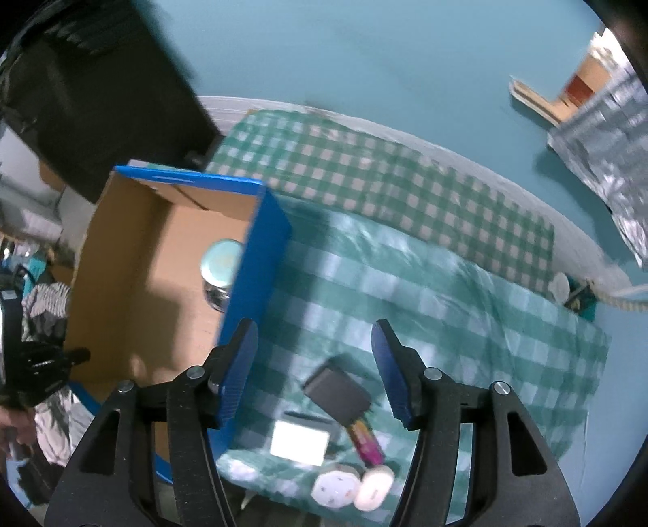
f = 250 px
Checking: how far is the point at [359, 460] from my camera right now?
That's 9.1 in.
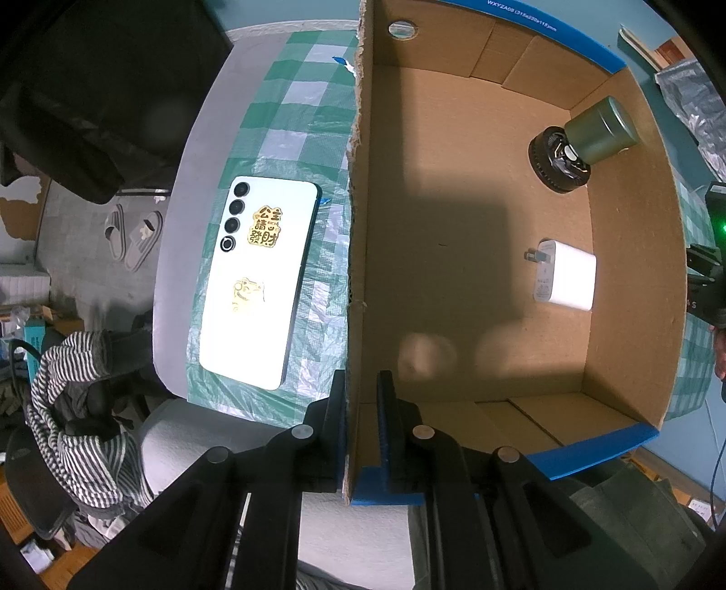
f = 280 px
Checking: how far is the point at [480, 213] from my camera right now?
That's 7.7 in.
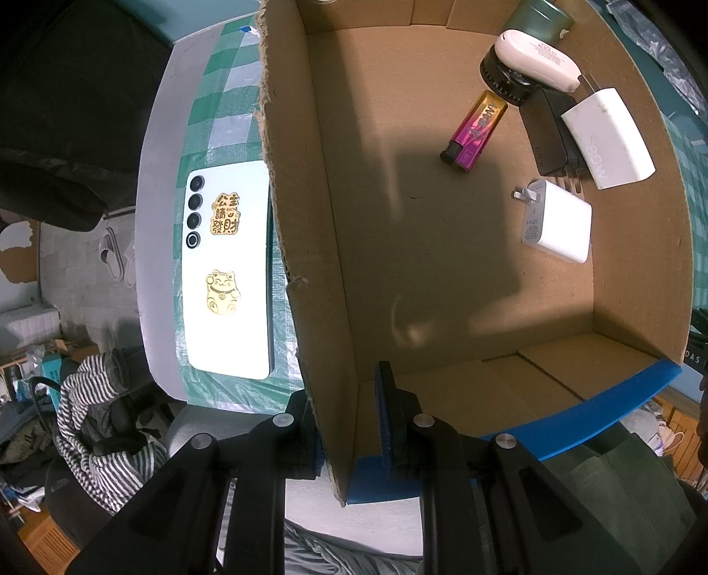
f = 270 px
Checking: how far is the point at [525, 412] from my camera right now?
That's 4.4 in.
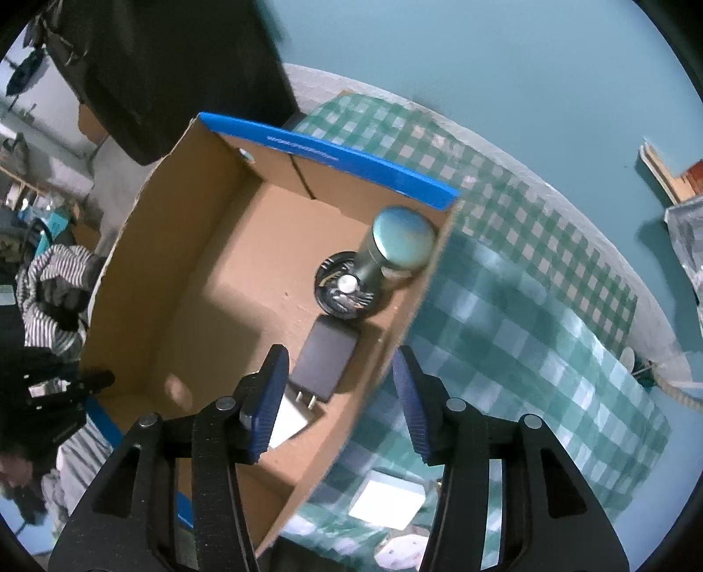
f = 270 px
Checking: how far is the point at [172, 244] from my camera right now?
That's 9.2 in.
